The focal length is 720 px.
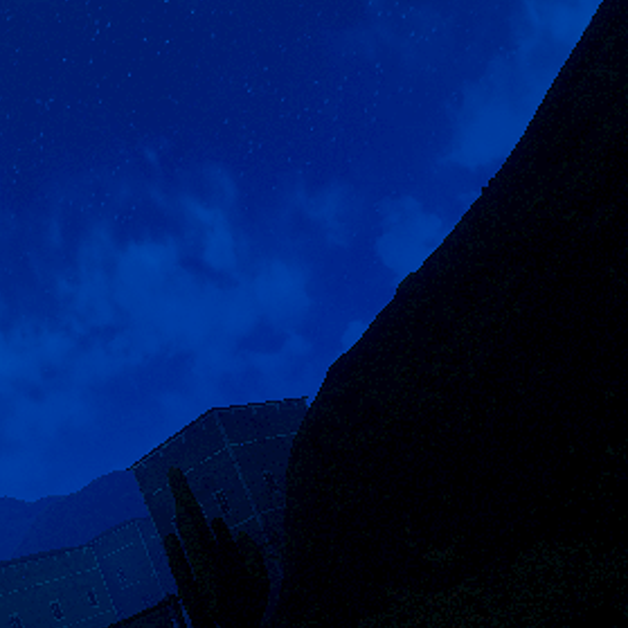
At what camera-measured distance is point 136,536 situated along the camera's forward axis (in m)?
75.1

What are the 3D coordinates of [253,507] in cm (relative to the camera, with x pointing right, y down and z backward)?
(-318, 1027, -3684)

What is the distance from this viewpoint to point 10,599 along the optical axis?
5347cm

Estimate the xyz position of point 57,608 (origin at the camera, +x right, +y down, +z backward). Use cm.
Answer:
(-2218, 2548, -5885)

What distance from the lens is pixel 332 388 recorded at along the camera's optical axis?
54.9 feet

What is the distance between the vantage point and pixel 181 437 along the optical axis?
40.1 metres

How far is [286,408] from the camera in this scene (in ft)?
142

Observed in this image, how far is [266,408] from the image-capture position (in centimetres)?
4195

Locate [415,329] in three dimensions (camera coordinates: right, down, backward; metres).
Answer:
(2.16, 0.41, -15.43)

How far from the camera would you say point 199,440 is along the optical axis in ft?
129

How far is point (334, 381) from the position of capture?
55.5ft

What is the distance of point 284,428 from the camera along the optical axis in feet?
138
